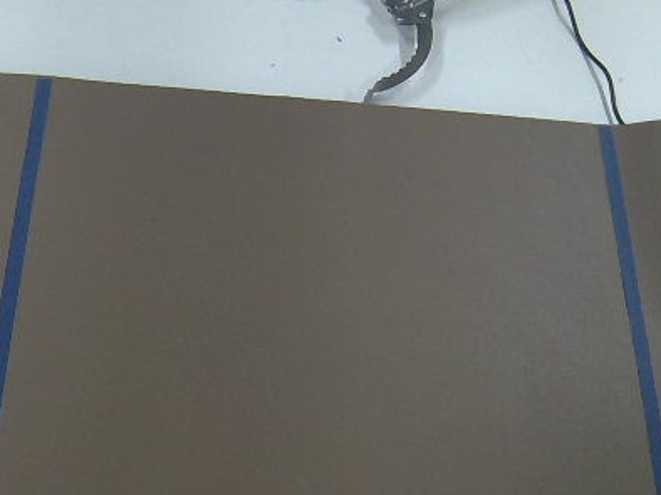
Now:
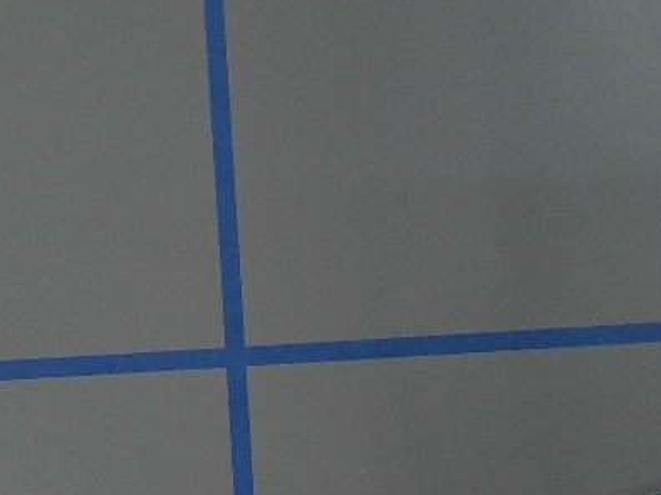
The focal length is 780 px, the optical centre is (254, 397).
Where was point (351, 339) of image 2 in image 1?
out of view
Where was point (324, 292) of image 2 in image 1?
out of view
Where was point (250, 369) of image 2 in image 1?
out of view
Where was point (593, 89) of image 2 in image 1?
[321, 475]
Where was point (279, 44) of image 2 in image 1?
[48, 409]
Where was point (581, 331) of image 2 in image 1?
out of view
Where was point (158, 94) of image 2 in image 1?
out of view
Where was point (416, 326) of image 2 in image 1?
out of view
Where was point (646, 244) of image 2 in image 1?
out of view
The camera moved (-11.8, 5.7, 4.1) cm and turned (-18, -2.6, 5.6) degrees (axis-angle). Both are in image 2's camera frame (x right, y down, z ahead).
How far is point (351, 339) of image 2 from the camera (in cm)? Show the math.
Match in image 1: out of view, so can't triangulate
Depth ≈ 39.3 cm
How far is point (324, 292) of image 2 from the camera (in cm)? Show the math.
Match in image 1: out of view, so can't triangulate
Depth ≈ 39.4 cm
